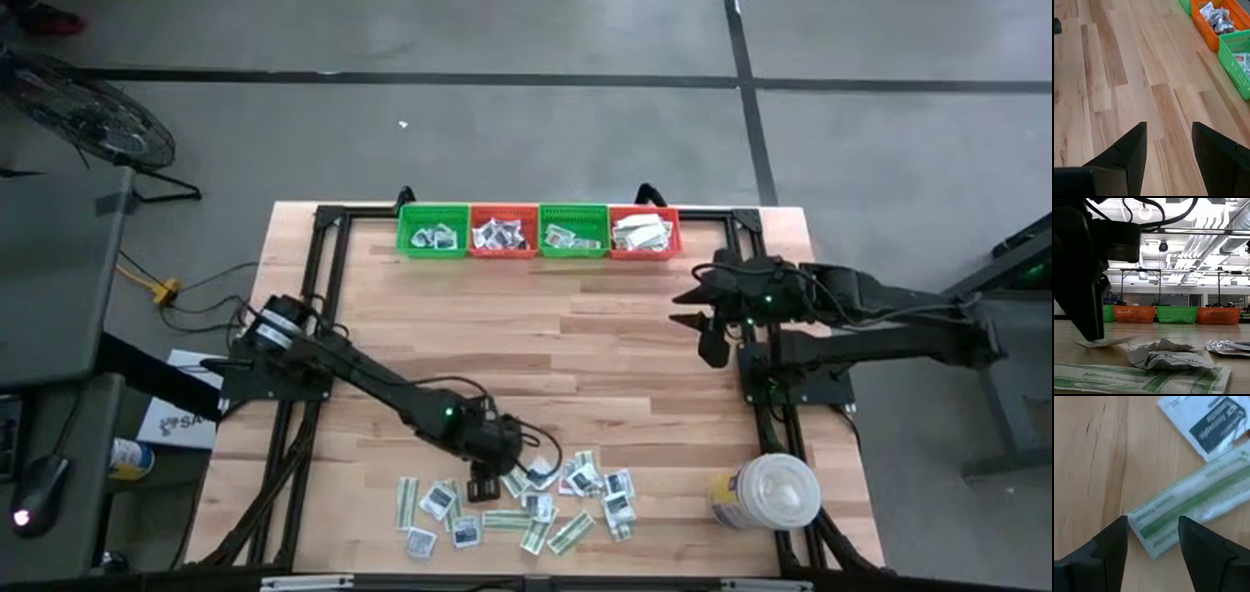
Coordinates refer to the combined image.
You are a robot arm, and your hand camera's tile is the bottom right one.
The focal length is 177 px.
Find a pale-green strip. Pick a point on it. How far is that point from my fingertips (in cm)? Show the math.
Where the fingertips would meet: pixel (1155, 526), depth ≈ 11.0 cm
Pale-green strip: pixel (1197, 496), depth ≈ 11.4 cm
Ahead = object depth - fingertip depth = 11.4 - 11.0 = 0.4 cm
Right of the fingertips ≈ 2.8 cm
Down from the fingertips ≈ -1.8 cm
Total distance = sqrt(ahead^2 + right^2 + down^2) = sqrt(0.4^2 + 2.8^2 + (-1.8)^2) = 3.4 cm
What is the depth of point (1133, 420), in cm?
10.8
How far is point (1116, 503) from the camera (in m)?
0.108
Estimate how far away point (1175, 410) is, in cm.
11.0
